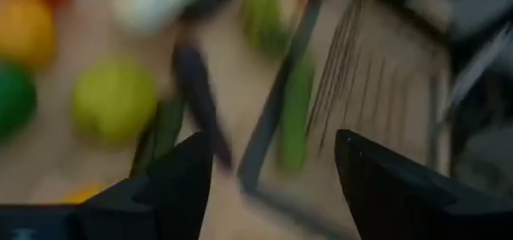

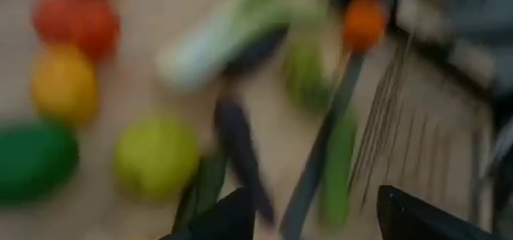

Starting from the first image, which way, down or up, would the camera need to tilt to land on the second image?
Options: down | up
up
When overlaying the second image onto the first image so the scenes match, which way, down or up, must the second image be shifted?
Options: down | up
up
